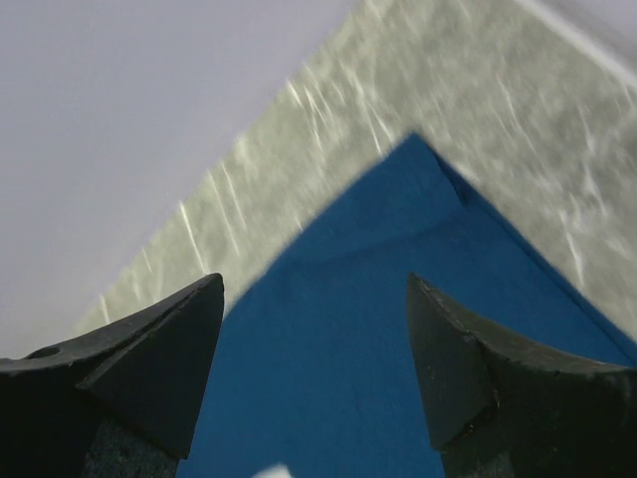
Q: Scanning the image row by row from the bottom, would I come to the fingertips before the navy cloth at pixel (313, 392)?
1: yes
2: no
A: 2
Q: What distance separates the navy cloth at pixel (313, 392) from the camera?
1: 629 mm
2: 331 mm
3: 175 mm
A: 2
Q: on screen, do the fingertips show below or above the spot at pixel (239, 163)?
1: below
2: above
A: 1
